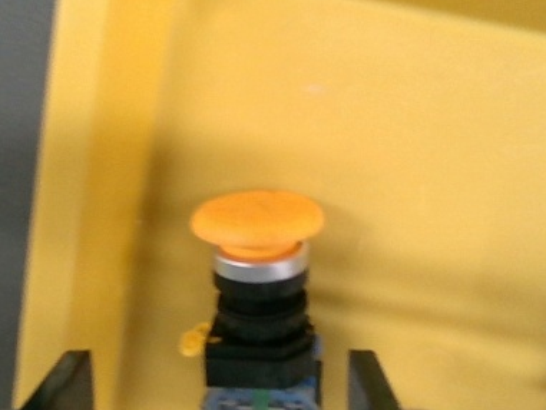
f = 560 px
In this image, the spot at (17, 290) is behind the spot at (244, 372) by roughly thirty-nine millimetres.
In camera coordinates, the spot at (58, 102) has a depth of one hundred fifty-two millimetres.
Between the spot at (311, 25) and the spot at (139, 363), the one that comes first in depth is the spot at (311, 25).
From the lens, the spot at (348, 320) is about one hundred ninety-one millimetres away.
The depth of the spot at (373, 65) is one hundred seventy-one millimetres.
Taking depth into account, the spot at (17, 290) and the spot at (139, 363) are fifty-four millimetres apart.
